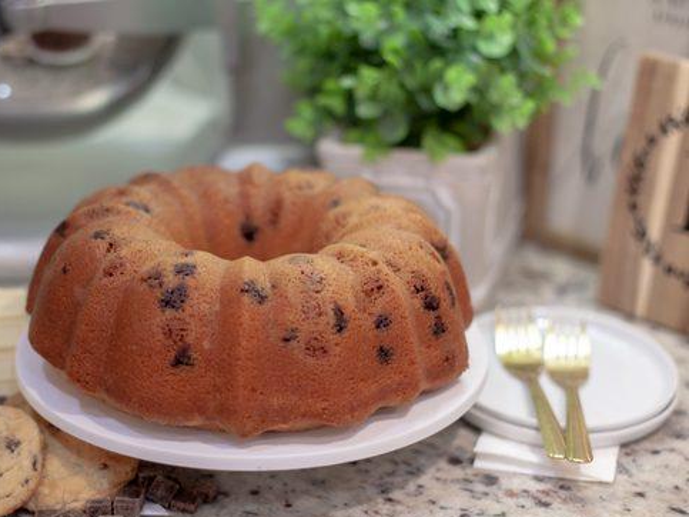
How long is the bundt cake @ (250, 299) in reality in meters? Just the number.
0.246
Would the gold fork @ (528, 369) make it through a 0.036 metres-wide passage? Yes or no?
yes
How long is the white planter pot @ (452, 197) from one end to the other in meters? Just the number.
0.150
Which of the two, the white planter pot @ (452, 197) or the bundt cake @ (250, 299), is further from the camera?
white planter pot
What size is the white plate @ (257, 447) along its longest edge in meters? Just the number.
0.239
